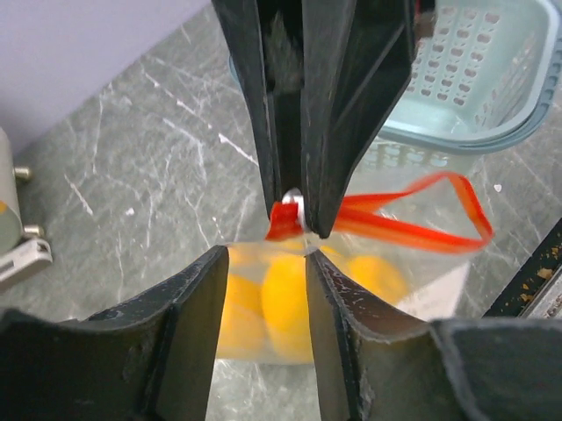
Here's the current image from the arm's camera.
How much distance separates the camera from pixel [110, 59], in metres? Digits only.
0.624
How far apart, point to point, are pixel [440, 207] and pixel [204, 362], in metres? Digits only.
0.403
How far off is pixel [102, 32] from whoever took this picture, in metres? Digits only.
0.586
depth from camera for pixel [510, 168]
I need it in metres. Digits only.
0.431
Is pixel [204, 362] or pixel [143, 89] the nearer one?
pixel [204, 362]
